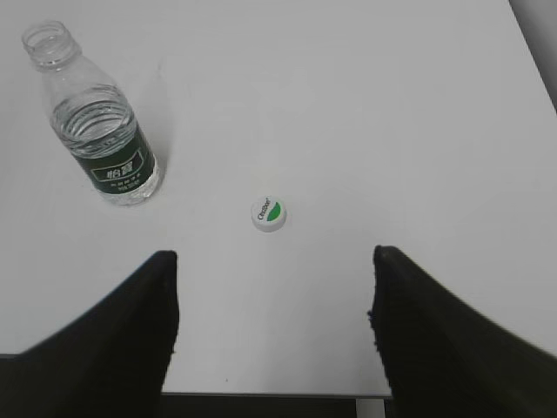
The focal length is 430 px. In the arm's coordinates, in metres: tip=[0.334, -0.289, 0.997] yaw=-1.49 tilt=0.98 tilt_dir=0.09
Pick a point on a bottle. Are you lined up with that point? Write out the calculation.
Bottle: at (98, 131)
Where the gripper would land if lowered straight down: (278, 390)
Gap right in the image ≈ -0.131 m
Gap up in the image ≈ 0.168 m
Image right, in the arm's axes = (cos(yaw), sin(yaw)) = (cos(-1.49), sin(-1.49)) = (0.081, -0.997)
Image up, in the arm's axes = (-sin(yaw), cos(yaw)) = (0.997, 0.081)
Move = gap right × image right + gap up × image up = -0.131 × (0.081, -0.997) + 0.168 × (0.997, 0.081) = (0.157, 0.144) m
Goal = tip + move = (0.334, -0.289) + (0.157, 0.144) = (0.491, -0.145) m
Length of the move = √(0.157² + 0.144²) = 0.213 m
Lined up (within 0.02 m)? 0.213 ≥ 0.02, so no
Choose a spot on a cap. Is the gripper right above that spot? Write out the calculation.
Cap: at (270, 214)
Where the gripper would land if lowered straight down: (278, 390)
Gap right in the image ≈ -0.005 m
Gap up in the image ≈ 0.137 m
Image right, in the arm's axes = (cos(yaw), sin(yaw)) = (cos(-1.49), sin(-1.49)) = (0.081, -0.997)
Image up, in the arm's axes = (-sin(yaw), cos(yaw)) = (0.997, 0.081)
Move = gap right × image right + gap up × image up = -0.005 × (0.081, -0.997) + 0.137 × (0.997, 0.081) = (0.136, 0.016) m
Goal = tip + move = (0.334, -0.289) + (0.136, 0.016) = (0.470, -0.273) m
Length of the move = √(0.136² + 0.016²) = 0.137 m
Lined up (within 0.02 m)? 0.137 ≥ 0.02, so no
